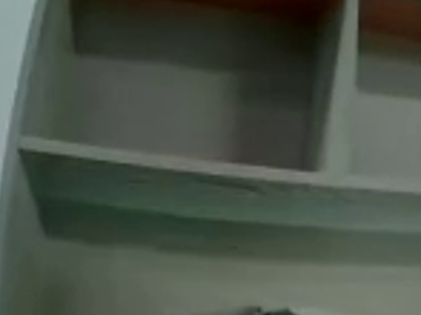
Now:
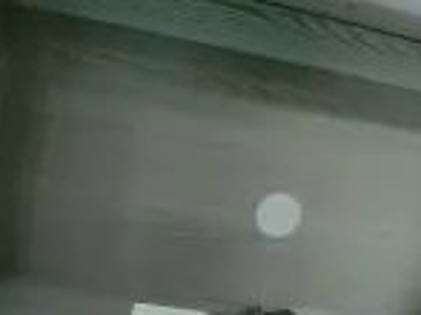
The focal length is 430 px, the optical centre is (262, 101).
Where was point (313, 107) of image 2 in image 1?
[307, 259]
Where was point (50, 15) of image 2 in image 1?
[79, 205]
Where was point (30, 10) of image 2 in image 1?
[63, 201]
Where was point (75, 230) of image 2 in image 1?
out of view
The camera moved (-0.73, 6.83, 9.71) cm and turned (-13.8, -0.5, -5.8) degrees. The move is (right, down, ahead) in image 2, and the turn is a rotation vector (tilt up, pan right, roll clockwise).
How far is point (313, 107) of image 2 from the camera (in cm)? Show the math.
Match in image 1: (307, 259)
Lens distortion: too large to triangulate
Depth by eye ~ 45.8 cm
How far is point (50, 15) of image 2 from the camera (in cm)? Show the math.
Match in image 1: (79, 205)
Lens distortion: too large to triangulate
Depth by eye ~ 39.7 cm
